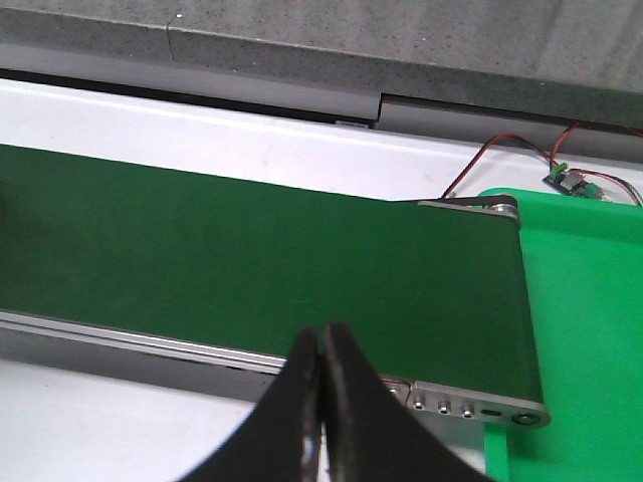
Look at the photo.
Question: Depth order question: does the small wired circuit board seen at (573, 181) come after the point at (161, 441) going away from the camera?
Answer: Yes

Question: i need the depth for the point at (602, 50)
Use a full sentence.
Answer: The camera is separated from the point at (602, 50) by 52.7 cm.

Question: Is distance camera to the point at (585, 279) smaller than 20 cm?
Answer: No

Question: Say the depth of the point at (108, 276). Use a full sentence.
Answer: The camera sees the point at (108, 276) at a depth of 33.0 cm.

Question: How far is the small wired circuit board seen at (573, 181) located from the point at (161, 441)? Use a full sentence.
Answer: The distance separating the small wired circuit board seen at (573, 181) and the point at (161, 441) is roughly 44.6 cm.

Question: Estimate the distance from the camera to the point at (112, 117). Use a full sentence.
Answer: Measured from the camera, the point at (112, 117) is 55.6 cm away.

